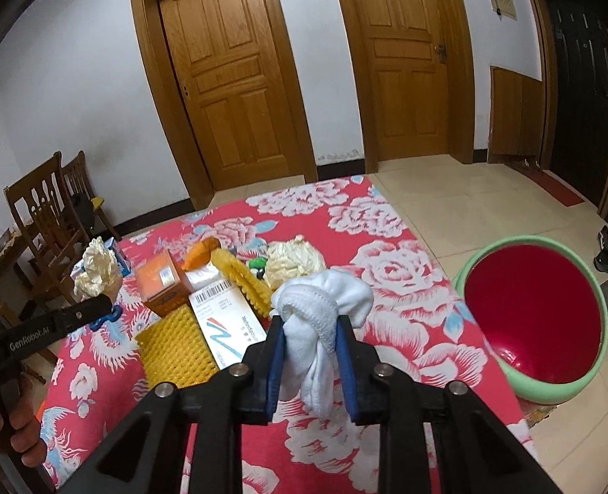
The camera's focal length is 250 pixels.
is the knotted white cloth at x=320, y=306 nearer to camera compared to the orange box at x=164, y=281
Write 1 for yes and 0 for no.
1
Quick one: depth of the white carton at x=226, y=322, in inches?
Roughly 8.0 inches.
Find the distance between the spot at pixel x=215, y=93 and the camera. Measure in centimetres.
Roughly 156.2 centimetres.
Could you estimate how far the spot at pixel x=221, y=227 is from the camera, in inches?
Roughly 15.9 inches.
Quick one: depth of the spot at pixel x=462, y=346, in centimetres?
Roughly 16.5 centimetres.
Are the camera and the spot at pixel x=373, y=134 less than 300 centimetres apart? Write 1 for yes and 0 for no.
1
